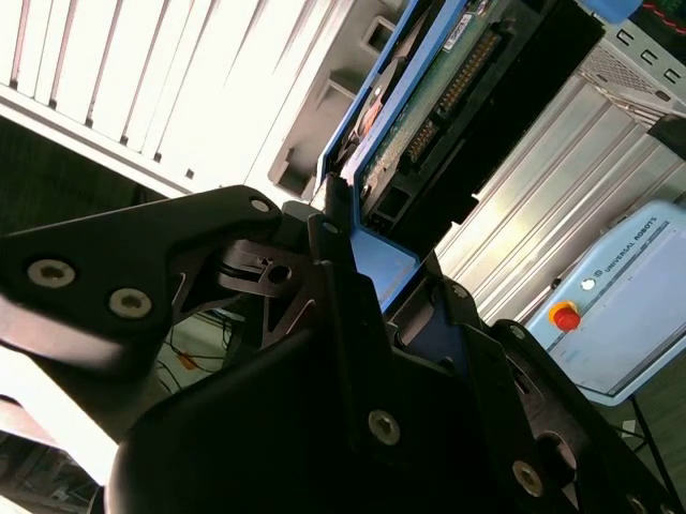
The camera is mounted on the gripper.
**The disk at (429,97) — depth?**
0.126 m

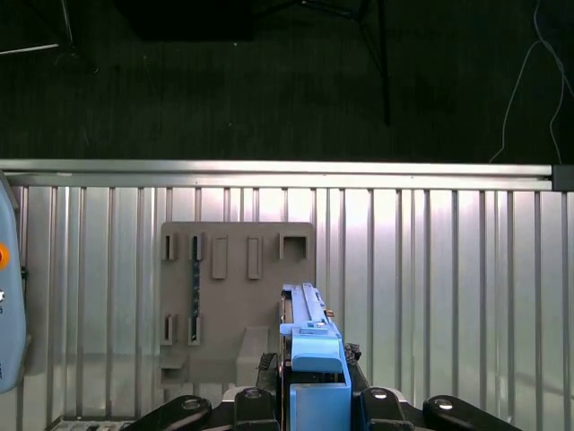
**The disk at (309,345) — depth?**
0.130 m

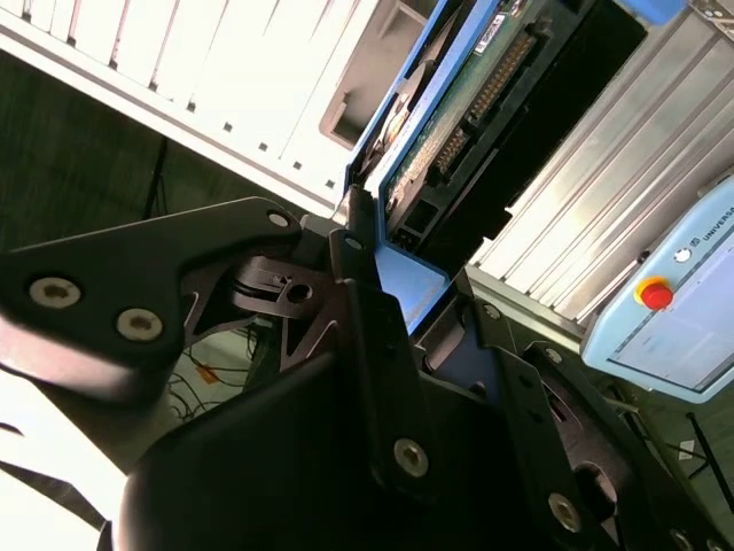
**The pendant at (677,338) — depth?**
0.547 m

